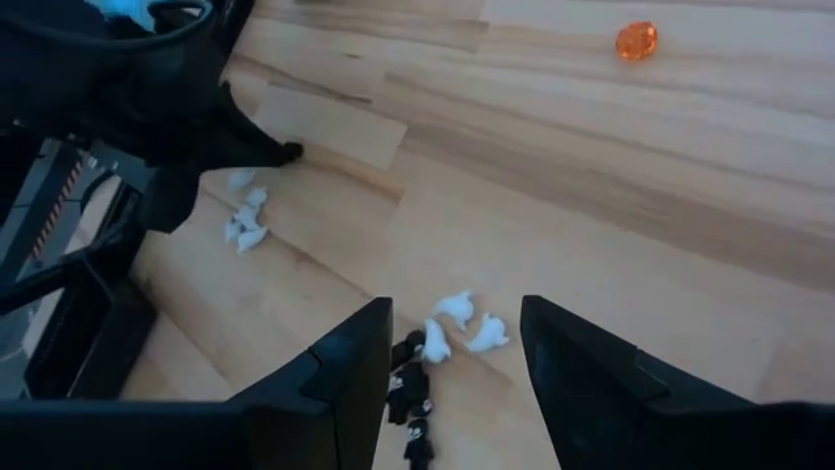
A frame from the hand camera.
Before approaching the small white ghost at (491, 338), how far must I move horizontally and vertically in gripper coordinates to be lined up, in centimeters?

To line the gripper up with the small white ghost at (491, 338) in its own frame, it should move 3.2 centimetres right and 9.4 centimetres down.

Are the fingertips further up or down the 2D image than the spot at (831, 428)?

In the 2D image, the fingertips appear further up.

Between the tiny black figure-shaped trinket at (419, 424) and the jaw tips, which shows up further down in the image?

The tiny black figure-shaped trinket at (419, 424) is further down in the image.

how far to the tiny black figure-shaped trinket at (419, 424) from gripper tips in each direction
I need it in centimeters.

I'd say 1.2 centimetres left, 15.3 centimetres down and 11.7 centimetres forward.

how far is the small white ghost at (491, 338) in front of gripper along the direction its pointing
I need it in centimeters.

12.7 centimetres from the fingertips.

